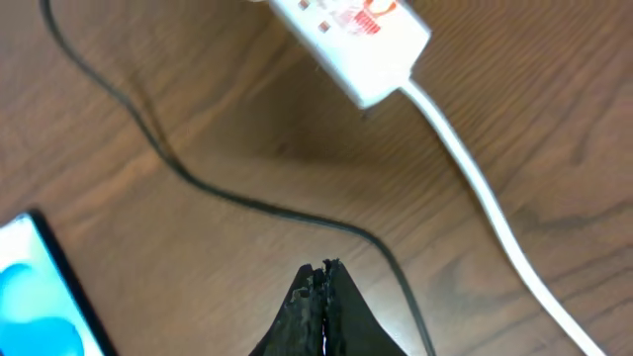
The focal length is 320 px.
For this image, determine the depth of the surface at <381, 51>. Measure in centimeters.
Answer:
20.8cm
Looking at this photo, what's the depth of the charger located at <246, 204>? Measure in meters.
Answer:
0.234m
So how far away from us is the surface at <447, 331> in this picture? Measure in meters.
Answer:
0.210m
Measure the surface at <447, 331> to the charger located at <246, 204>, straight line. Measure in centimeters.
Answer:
16.1cm
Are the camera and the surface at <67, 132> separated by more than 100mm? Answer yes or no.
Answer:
yes
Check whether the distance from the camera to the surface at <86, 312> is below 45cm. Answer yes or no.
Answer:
yes
